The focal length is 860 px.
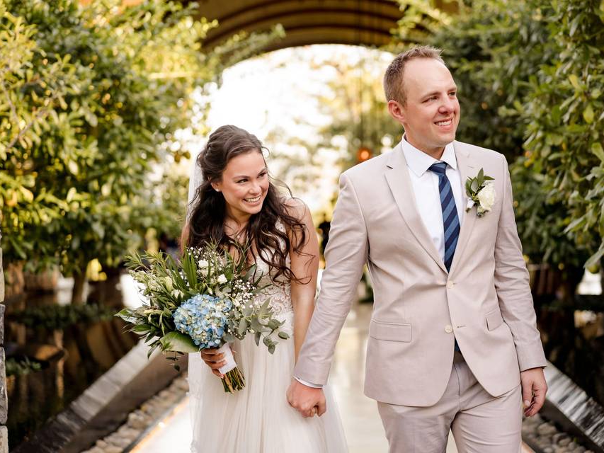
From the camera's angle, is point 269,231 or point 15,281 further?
point 15,281

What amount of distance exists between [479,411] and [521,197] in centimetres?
603

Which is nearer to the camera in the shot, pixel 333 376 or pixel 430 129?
pixel 430 129

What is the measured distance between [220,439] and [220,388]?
22cm

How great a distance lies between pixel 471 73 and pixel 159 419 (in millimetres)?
5389

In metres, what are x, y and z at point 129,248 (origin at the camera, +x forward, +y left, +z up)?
(8.82, 1.76, -0.22)

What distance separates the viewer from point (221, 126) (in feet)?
13.1

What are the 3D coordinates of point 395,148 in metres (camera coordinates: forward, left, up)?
(3.35, -0.36, 0.30)

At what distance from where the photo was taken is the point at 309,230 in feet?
12.5

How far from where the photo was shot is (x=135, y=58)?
8.08 m

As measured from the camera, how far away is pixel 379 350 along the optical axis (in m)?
3.22

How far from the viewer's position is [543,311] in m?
11.1

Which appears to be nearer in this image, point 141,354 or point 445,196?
point 445,196

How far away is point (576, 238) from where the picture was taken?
6305 mm

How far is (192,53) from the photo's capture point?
9345mm

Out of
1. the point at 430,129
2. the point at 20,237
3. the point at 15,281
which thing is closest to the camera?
the point at 430,129

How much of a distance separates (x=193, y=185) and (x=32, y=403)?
327cm

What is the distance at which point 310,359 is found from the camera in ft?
10.7

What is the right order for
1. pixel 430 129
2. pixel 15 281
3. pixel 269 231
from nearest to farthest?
pixel 430 129, pixel 269 231, pixel 15 281

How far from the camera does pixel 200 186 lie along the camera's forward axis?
4046 mm

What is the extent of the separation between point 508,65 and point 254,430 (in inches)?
195

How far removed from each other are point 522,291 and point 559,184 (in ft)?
9.61

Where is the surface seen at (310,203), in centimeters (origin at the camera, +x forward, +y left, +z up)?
(3378, -33, 90)
